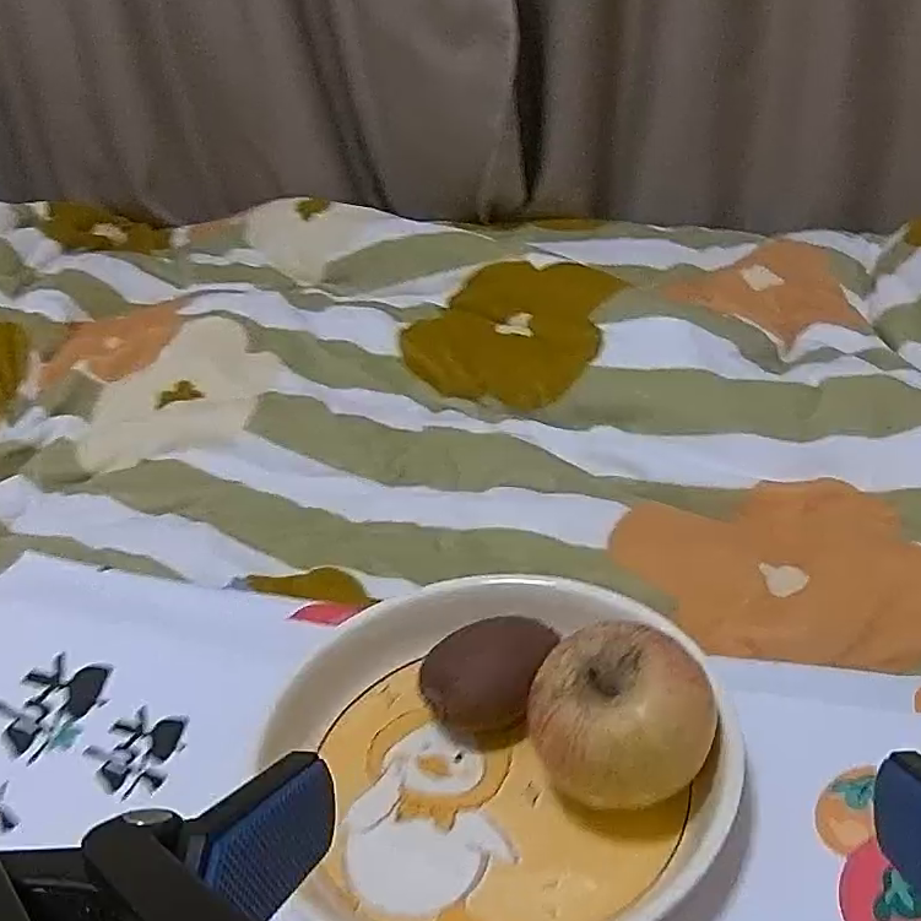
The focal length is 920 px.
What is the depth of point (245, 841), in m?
0.102
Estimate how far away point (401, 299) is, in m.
1.113
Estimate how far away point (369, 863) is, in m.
0.341
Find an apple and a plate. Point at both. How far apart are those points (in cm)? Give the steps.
Apple: at (619, 703), depth ≈ 32.7 cm
Plate: at (537, 886), depth ≈ 33.3 cm
Difference in the image plane ≈ 7.9 cm
Depth difference = 33.3 - 32.7 = 0.6 cm
Total distance = √(difference in the image plane² + depth difference²) = √(7.9² + 0.6²) = 7.9 cm
